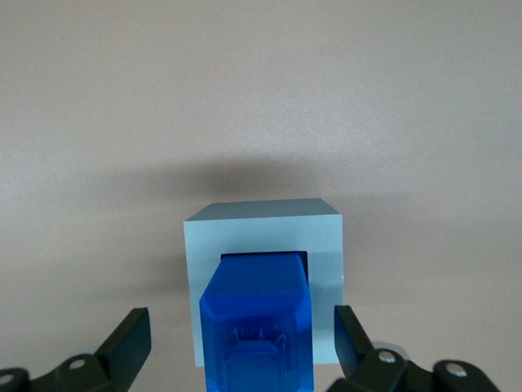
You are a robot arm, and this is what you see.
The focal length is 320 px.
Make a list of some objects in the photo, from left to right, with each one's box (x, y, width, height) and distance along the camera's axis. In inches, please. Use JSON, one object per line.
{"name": "light blue square box", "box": [184, 198, 159, 169], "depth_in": 7.0}
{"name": "blue plastic plug", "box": [200, 252, 113, 140], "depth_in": 5.1}

